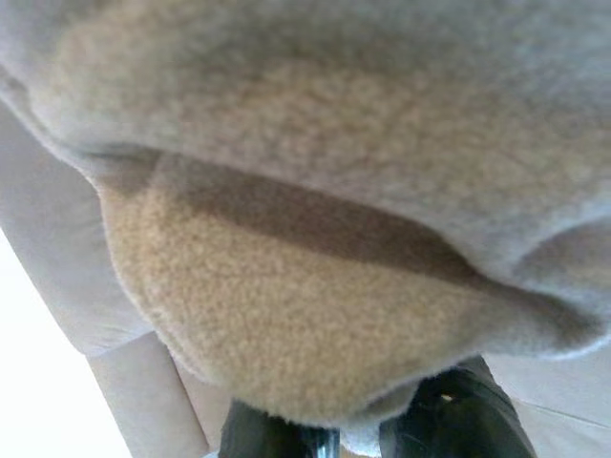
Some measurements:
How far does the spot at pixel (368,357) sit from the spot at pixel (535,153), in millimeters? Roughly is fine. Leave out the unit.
37
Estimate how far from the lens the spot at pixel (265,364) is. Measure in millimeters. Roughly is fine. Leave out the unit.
55
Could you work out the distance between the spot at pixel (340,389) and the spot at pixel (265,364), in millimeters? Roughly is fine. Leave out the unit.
11
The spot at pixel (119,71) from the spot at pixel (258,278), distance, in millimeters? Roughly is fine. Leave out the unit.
34
